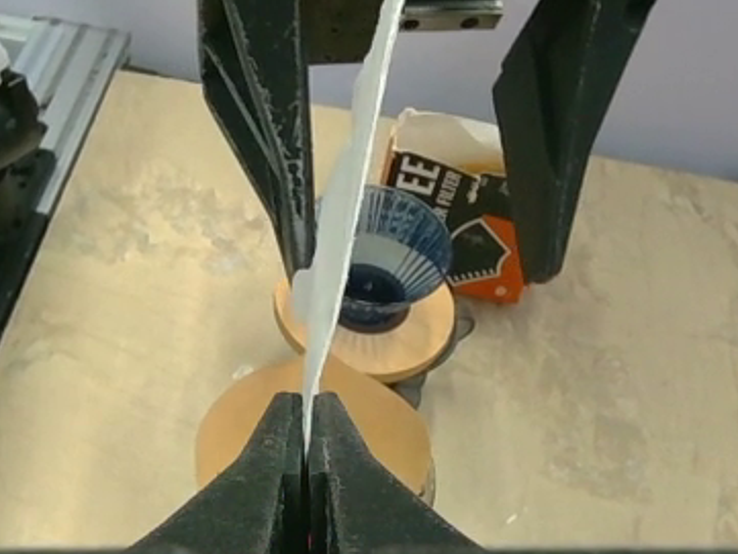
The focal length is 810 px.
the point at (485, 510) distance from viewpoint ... 21.8 in
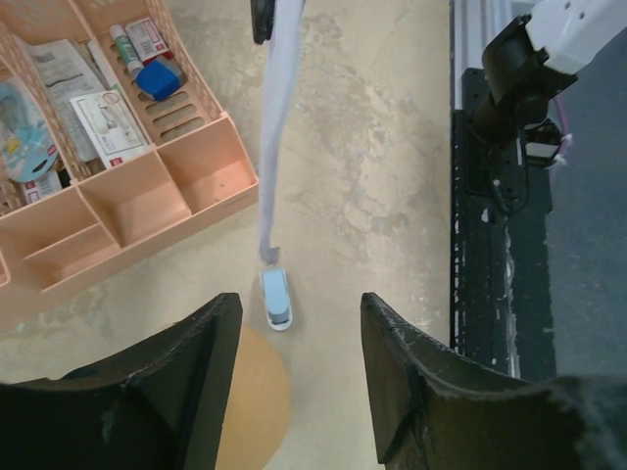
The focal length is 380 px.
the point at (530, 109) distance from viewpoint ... 15.8 in
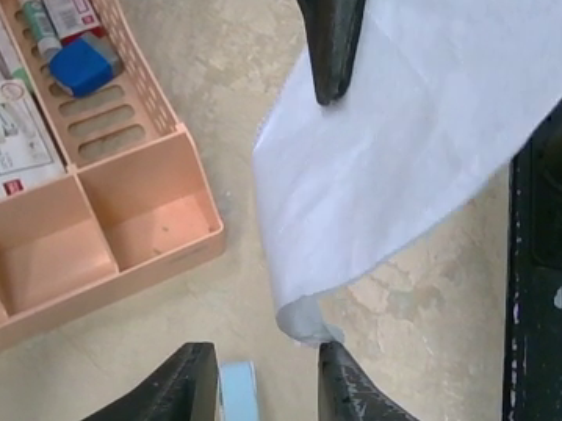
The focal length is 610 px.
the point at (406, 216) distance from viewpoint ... 4.7 in
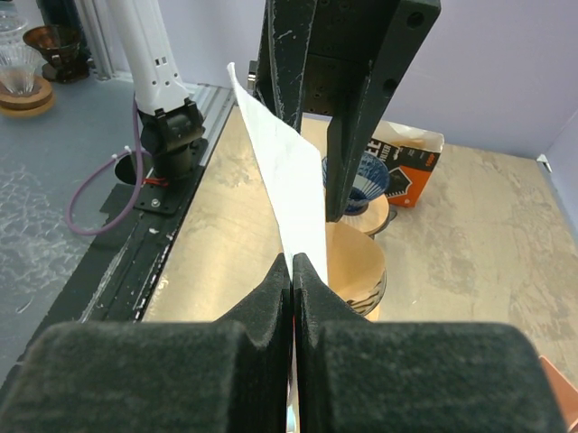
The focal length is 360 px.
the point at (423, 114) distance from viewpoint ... 31.6 in
